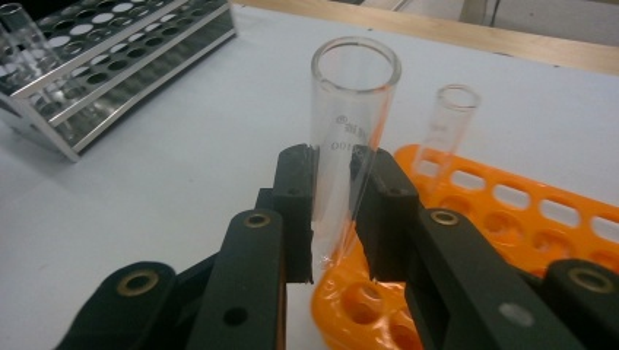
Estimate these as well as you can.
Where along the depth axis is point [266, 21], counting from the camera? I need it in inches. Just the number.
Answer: 16.7
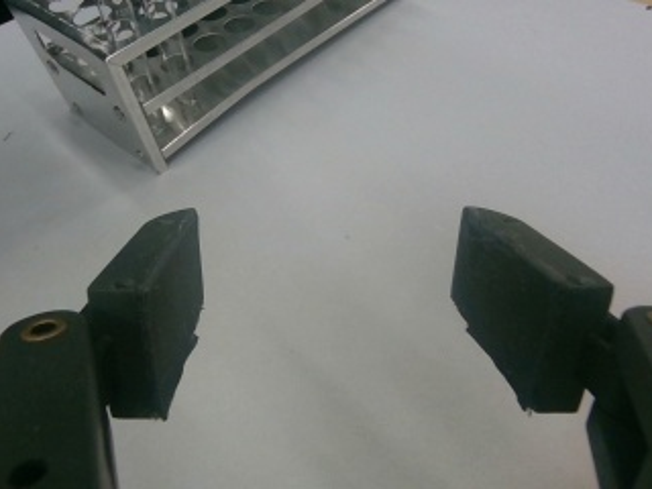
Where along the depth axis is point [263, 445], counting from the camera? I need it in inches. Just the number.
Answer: 6.4
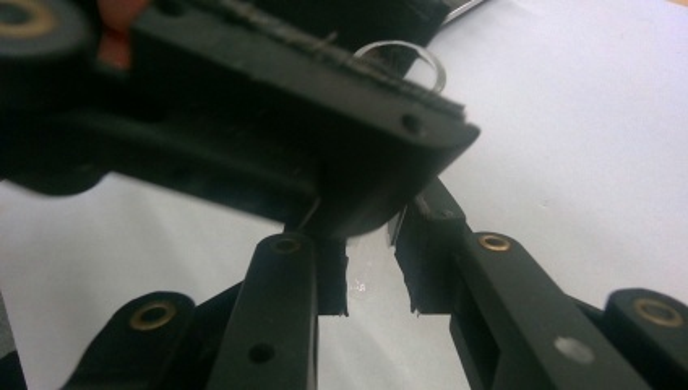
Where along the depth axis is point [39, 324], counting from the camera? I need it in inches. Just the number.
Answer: 6.8
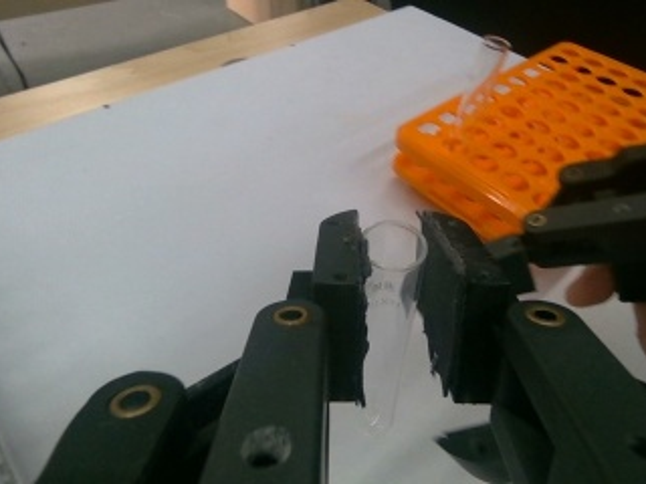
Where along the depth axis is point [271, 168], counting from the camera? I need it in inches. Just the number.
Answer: 13.1
